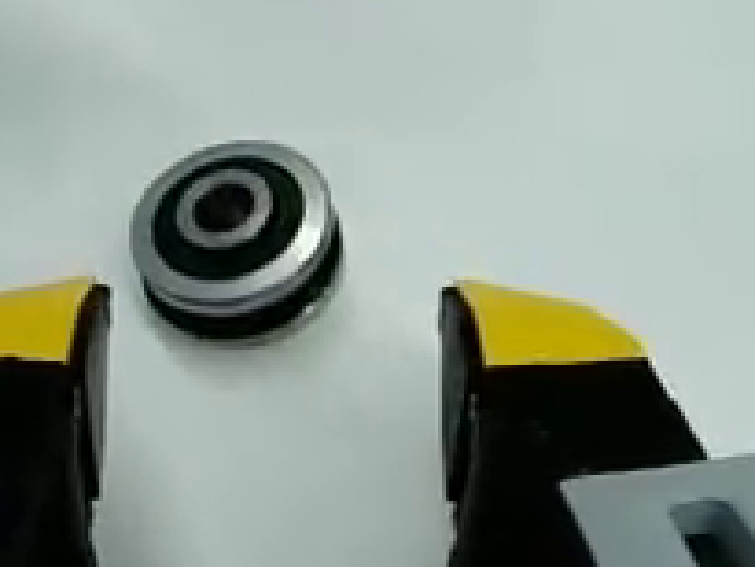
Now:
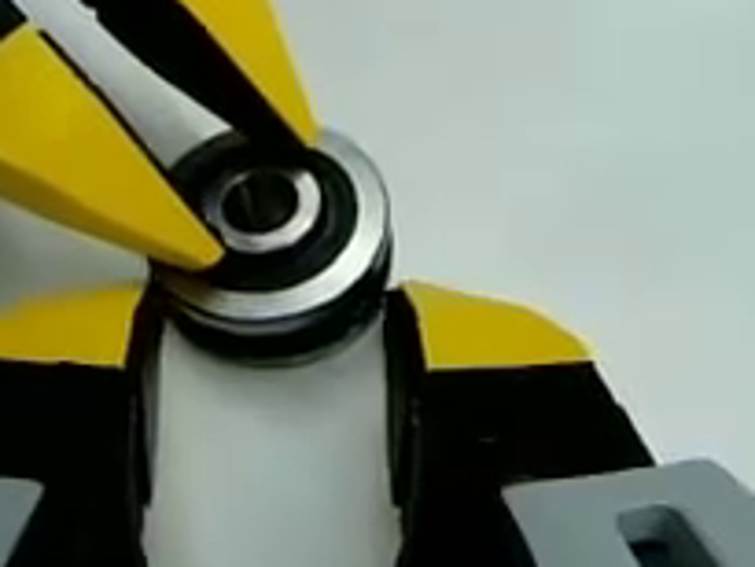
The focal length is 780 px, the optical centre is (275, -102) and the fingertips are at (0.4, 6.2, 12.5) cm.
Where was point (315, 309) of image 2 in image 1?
[273, 288]
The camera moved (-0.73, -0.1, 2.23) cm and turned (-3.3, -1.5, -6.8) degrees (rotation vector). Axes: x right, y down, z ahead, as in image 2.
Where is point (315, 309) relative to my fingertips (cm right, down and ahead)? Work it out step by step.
In image 1: (273, 288)
Lens distortion: significant, but it mostly cancels in the depth
With the camera's turn undone = (273, 288) rotated by (3.3, 1.5, 6.8) degrees = (251, 232)
Shift in y = 232 − 309 = -77 px
Pixels from centre = 232 − (-102) = 334 px
Depth = (focal length × move down − pixels from centre × move ahead) / shift = (780 × (-0.1) − 334 × 2.23) / (-77) = (-78 − 744.82) / (-77) = -822.82 / (-77) = 10.7 cm
Right of the camera ≈ 0.6 cm
Down from the camera ≈ 6.3 cm
From the fingertips = (right, down, depth) − fingertips = (0.6, 6.3, 10.7) − (0.4, 6.2, 12.5) = (0.2, 0.1, -1.8) cm
Between the fingers? yes
